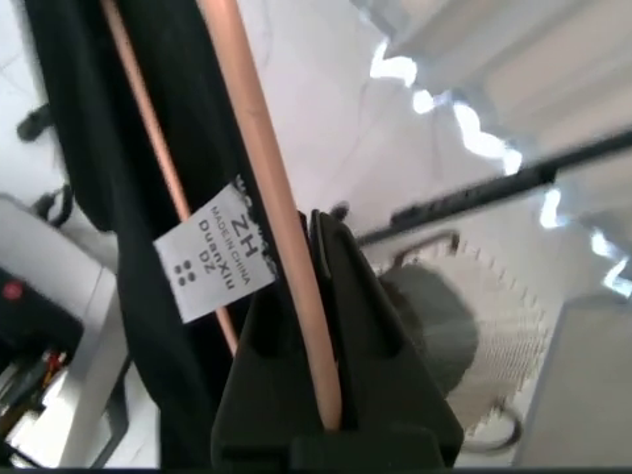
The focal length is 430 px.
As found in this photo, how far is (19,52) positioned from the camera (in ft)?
3.082

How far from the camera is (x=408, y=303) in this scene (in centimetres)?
109.6

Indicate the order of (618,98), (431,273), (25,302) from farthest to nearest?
(618,98) → (431,273) → (25,302)

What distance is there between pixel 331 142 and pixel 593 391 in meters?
1.043

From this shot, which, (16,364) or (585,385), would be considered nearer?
(16,364)

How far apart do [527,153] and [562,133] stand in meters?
0.133

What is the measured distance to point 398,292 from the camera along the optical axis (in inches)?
43.02

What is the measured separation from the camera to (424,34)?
1.283 meters

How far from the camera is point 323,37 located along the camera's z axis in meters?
1.310

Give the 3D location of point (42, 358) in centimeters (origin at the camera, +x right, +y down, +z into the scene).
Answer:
(-49.1, 21.9, 71.2)

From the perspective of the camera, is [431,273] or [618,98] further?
[618,98]

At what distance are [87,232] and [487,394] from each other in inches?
35.79

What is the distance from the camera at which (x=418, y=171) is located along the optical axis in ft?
4.483

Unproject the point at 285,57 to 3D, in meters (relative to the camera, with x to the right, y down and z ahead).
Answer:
(-0.095, -0.530, 1.246)

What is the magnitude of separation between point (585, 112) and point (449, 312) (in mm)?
740

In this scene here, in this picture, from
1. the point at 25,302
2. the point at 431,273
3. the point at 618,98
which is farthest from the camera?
the point at 618,98

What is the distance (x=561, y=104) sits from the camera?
1.291 metres

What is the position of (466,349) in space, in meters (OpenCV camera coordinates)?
(0.334, 0.252, 0.991)

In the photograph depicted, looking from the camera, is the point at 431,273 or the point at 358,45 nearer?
the point at 431,273

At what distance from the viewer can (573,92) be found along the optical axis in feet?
4.071

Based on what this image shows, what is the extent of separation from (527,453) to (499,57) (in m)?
1.156

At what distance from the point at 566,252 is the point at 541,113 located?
51.0 centimetres

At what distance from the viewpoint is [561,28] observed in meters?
1.118
